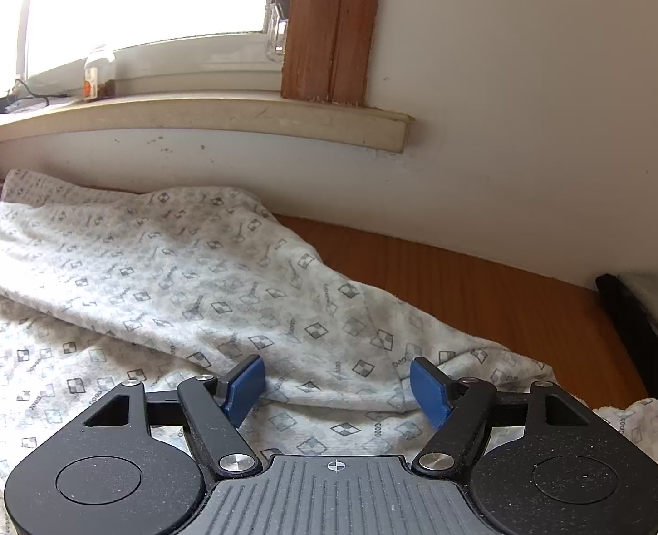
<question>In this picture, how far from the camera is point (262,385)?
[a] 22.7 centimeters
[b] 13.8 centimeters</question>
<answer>[b] 13.8 centimeters</answer>
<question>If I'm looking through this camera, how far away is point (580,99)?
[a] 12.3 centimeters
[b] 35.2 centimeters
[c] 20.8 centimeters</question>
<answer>[c] 20.8 centimeters</answer>
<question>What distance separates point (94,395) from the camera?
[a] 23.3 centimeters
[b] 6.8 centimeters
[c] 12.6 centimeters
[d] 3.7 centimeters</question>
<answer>[c] 12.6 centimeters</answer>
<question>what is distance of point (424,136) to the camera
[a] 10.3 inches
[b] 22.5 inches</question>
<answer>[a] 10.3 inches</answer>
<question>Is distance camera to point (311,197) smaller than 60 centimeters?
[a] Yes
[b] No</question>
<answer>[a] Yes</answer>
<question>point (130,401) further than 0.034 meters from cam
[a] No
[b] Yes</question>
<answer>[b] Yes</answer>
